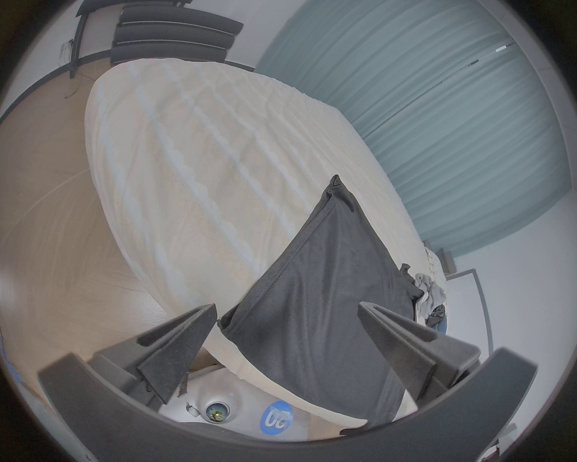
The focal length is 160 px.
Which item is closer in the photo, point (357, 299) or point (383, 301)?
point (357, 299)

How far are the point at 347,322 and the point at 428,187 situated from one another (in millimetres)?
1661

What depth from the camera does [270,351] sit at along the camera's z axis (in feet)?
0.464

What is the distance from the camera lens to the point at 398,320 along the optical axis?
5.8cm

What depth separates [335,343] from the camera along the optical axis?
0.193 metres

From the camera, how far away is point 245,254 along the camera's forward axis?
6.79 inches

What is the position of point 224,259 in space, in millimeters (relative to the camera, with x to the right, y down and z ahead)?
(-67, 30, 156)

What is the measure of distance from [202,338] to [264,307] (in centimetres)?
9.0

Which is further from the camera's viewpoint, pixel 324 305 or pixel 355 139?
pixel 355 139

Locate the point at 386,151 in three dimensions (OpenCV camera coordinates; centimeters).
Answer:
(93.0, -75.8, 123.3)

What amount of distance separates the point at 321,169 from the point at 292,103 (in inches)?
12.72

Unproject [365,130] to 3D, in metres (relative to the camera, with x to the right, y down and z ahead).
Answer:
(0.741, -0.961, 1.233)

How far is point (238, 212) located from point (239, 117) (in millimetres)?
208

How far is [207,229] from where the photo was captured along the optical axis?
0.155 m

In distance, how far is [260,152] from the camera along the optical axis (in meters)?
0.246

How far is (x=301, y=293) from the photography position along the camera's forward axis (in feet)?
0.627

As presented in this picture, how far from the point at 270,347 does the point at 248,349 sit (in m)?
0.025

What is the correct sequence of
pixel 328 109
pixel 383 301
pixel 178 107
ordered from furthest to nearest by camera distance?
pixel 328 109, pixel 383 301, pixel 178 107

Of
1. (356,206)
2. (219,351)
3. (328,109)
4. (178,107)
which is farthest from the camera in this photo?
(328,109)

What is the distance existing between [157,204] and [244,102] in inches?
11.85

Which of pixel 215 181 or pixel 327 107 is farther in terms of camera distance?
pixel 327 107

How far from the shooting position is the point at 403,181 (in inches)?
50.26

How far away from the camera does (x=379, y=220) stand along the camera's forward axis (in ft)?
1.609
